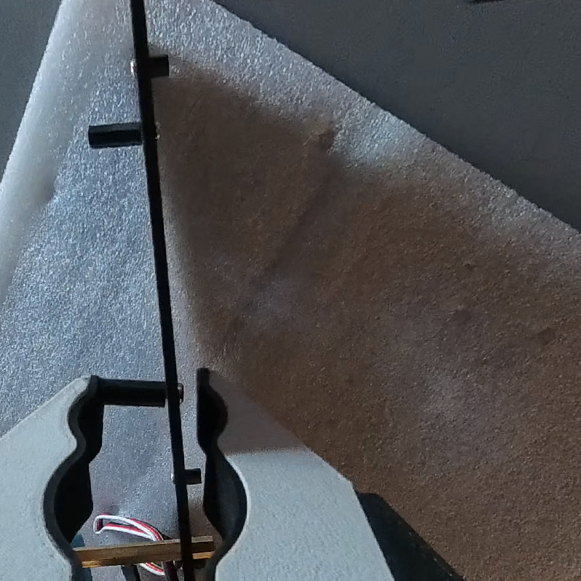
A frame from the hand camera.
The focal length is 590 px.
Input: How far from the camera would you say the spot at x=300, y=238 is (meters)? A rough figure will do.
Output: The camera is 0.22 m from the spot at x=300, y=238.
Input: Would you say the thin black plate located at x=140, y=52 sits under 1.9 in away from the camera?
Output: No
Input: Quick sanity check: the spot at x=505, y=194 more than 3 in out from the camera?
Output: Yes
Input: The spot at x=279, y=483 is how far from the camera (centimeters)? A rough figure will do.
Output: The spot at x=279, y=483 sits about 9 cm away.
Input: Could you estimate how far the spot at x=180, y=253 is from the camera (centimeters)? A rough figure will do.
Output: Roughly 22 cm from the viewpoint.
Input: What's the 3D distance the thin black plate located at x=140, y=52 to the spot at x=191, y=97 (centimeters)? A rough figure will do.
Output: Around 12 cm, point to point.
